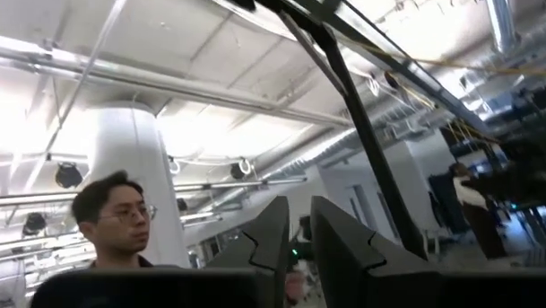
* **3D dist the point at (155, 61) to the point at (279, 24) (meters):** 1.2
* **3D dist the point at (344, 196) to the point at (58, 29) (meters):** 5.0
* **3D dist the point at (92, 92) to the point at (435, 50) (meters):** 3.9
